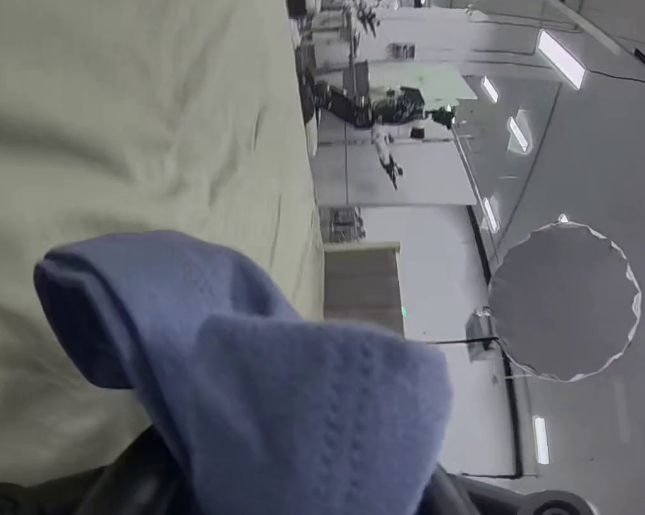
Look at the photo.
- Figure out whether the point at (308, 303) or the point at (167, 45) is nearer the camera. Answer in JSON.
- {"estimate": "point at (167, 45)"}
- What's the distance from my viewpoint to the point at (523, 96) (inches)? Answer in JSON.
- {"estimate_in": 271.6}
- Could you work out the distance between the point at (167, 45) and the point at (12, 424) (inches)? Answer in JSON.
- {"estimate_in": 10.5}
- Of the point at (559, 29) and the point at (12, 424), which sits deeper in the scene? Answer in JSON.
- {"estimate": "point at (559, 29)"}
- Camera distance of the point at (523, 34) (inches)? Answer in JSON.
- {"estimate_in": 202.5}
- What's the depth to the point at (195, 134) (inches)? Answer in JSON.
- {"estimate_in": 11.4}
